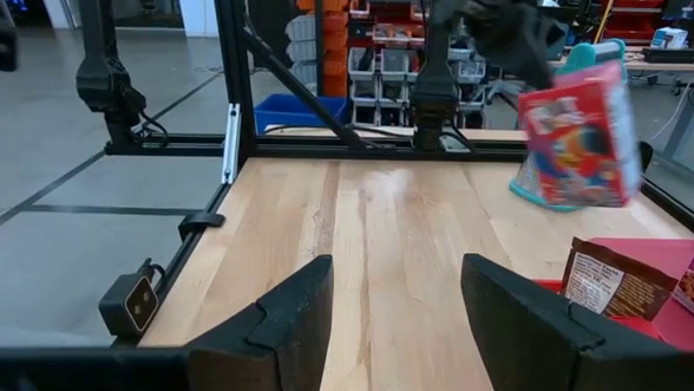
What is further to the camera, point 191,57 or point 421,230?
point 191,57

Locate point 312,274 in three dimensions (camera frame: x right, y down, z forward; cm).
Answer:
(-0.8, 1.9, 9.0)

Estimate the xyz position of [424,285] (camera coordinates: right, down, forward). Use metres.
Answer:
(0.094, 0.109, 0.457)

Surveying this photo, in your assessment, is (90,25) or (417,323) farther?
(90,25)

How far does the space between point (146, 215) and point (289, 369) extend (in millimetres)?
2307

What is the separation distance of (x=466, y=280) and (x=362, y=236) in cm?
44.1

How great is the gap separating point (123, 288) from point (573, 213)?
0.63m

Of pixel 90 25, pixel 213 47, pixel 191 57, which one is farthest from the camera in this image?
pixel 213 47

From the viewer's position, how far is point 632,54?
2.31m

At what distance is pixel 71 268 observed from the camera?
1716mm

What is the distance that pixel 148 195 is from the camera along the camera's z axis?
2300mm

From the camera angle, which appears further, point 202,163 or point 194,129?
point 194,129

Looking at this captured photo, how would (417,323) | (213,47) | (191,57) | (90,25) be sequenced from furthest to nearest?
(213,47), (191,57), (90,25), (417,323)

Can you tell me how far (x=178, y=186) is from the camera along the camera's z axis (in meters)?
2.41

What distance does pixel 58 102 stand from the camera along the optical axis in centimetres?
374.4

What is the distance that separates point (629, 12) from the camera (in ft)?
13.88

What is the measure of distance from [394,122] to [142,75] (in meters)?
3.35

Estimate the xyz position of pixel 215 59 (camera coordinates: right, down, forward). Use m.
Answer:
(-1.724, -1.779, 5.075)

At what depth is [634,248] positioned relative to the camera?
423 mm

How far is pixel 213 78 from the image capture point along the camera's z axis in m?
4.36

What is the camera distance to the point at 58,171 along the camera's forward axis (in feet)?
8.29

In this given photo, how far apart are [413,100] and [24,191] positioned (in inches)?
102.38

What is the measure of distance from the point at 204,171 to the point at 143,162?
1.585 feet
